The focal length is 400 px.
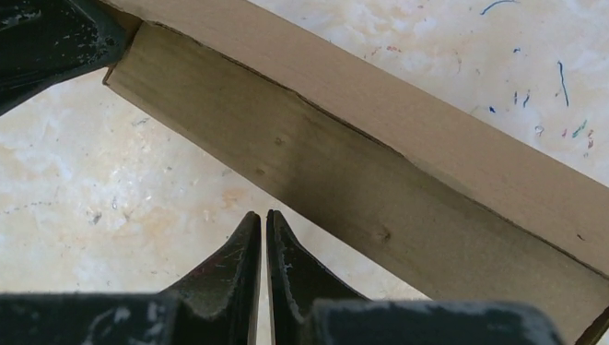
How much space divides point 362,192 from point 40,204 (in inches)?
8.28

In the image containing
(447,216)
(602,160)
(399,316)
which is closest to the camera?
(399,316)

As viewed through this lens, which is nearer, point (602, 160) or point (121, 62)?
point (121, 62)

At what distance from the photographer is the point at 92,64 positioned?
12.2 centimetres

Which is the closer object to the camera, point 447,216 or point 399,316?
point 399,316

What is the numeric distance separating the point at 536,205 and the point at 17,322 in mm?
111

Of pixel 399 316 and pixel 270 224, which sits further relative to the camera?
pixel 270 224

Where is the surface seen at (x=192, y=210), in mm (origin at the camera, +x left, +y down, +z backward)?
(65, 22, -227)

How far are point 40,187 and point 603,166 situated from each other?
318 mm

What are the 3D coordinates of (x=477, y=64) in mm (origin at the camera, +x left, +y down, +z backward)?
(-94, -59, -223)

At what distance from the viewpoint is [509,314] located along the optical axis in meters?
0.035

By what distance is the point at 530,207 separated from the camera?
10.3 centimetres

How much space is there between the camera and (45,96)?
238 mm

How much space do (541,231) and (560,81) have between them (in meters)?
0.160

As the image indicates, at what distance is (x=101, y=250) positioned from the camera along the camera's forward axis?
0.749 feet

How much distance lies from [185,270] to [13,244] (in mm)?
113

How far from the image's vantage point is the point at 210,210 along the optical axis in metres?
0.226

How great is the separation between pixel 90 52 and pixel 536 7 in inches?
8.88

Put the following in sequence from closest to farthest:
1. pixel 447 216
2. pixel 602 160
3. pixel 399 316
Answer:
pixel 399 316 → pixel 447 216 → pixel 602 160

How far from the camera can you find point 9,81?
0.101 metres

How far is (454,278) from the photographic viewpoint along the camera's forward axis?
0.409ft

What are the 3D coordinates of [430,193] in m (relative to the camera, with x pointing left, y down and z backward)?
(-0.037, 0.006, -0.121)

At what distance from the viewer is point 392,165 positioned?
120 millimetres
